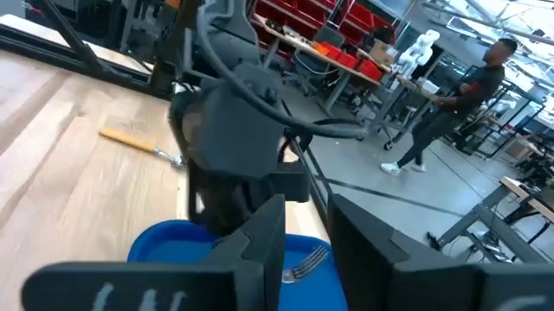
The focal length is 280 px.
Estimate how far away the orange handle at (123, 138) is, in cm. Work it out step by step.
Actual size ≈ 9.4 cm
Endpoints: (101, 130), (153, 149)
Size in the image = sqrt((153 - 101)^2 + (149 - 130)^2) = 55 px
Distance = focal length * actual size / size in the image = 280 * 9.4 / 55 = 47.9 cm
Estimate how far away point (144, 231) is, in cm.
35.8
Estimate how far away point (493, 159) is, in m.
5.154
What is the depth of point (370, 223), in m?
0.077
